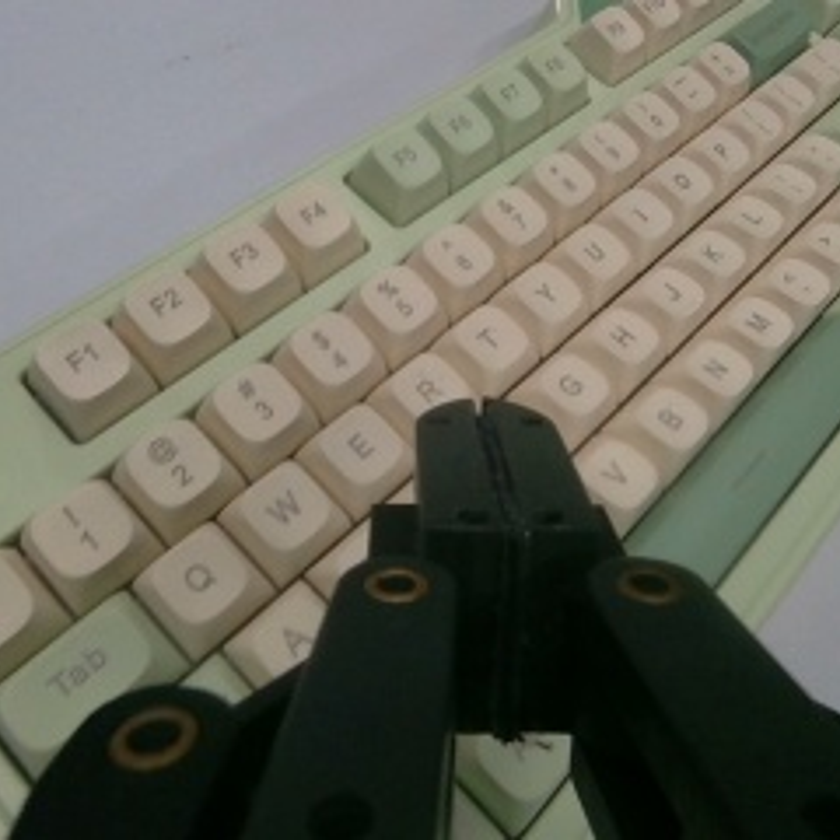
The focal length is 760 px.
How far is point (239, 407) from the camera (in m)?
0.143
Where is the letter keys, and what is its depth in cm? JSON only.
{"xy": [358, 446], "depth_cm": 14.5}
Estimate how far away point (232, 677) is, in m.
0.125
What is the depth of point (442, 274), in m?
0.165
